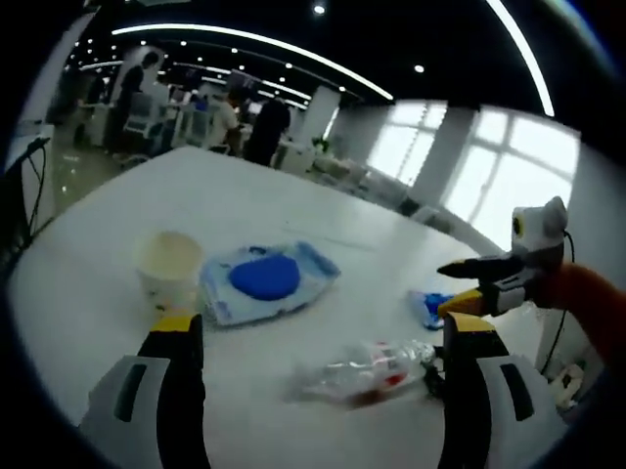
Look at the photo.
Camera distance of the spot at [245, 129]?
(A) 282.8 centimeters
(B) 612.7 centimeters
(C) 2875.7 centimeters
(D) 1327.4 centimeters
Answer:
A
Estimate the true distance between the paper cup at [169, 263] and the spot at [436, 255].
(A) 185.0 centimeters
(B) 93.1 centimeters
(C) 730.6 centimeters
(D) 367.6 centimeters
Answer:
B
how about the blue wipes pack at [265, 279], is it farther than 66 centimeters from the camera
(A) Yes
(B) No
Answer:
B
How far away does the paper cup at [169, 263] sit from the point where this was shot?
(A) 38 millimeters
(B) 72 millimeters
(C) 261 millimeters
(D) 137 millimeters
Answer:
D
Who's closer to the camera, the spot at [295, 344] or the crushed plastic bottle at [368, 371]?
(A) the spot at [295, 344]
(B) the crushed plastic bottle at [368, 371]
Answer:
B
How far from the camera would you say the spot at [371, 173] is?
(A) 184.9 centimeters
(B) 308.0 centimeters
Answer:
B
